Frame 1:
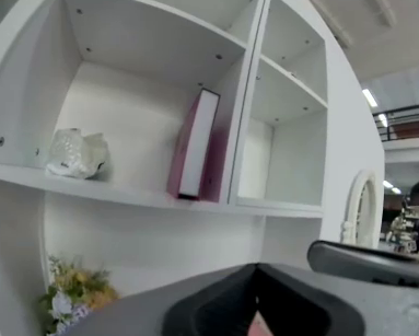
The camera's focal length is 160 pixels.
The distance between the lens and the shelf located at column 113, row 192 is 20.5 centimeters.
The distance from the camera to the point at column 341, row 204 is 80.6 centimeters.
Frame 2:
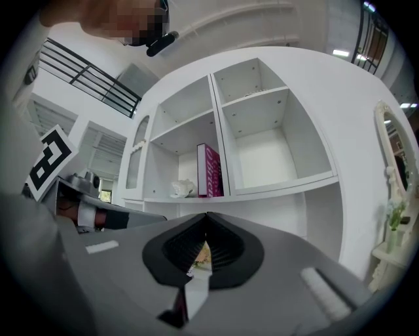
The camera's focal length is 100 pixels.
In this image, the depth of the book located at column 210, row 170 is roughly 29.2 centimeters.
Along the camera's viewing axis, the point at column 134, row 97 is 182.2 centimeters out.
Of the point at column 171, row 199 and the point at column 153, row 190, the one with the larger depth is the point at column 153, row 190.
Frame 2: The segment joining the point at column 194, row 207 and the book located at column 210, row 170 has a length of 35.1 centimeters.
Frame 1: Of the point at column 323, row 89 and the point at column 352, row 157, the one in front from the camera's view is the point at column 323, row 89.
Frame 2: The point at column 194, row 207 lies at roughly 54.2 centimeters from the camera.
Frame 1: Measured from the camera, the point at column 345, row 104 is 89.3 centimeters away.
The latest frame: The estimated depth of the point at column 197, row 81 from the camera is 47.3 centimeters.
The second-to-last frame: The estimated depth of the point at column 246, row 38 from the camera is 30.4 centimeters.
